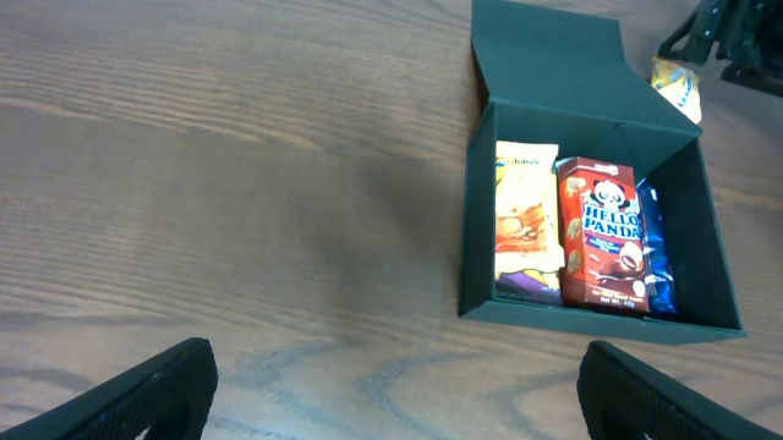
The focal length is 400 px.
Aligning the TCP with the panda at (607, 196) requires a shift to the right.
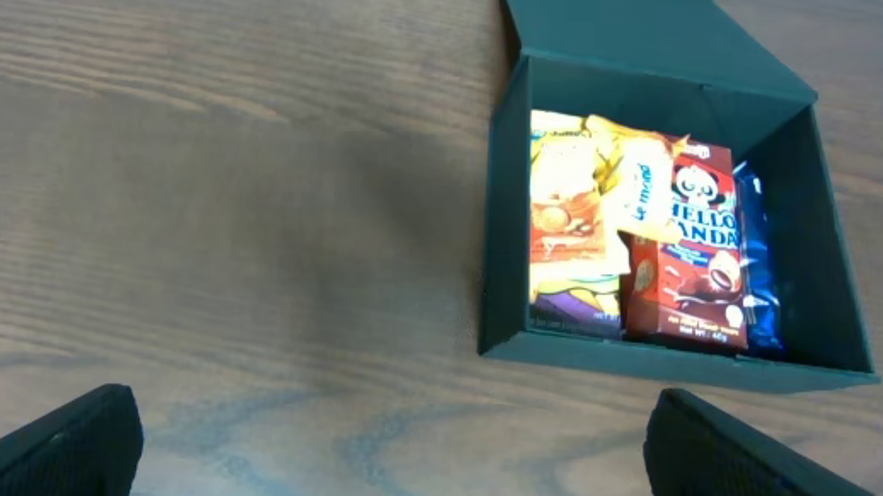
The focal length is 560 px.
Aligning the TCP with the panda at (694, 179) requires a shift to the right.
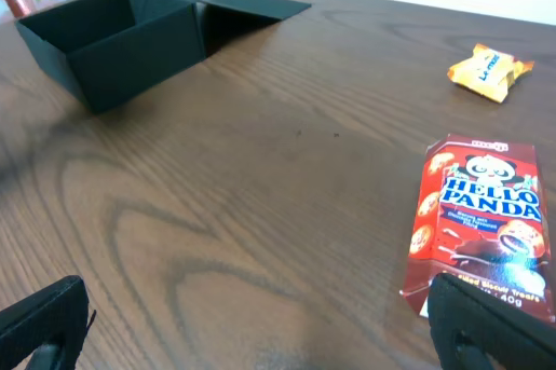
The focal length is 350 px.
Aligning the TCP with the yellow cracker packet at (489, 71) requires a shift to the right.
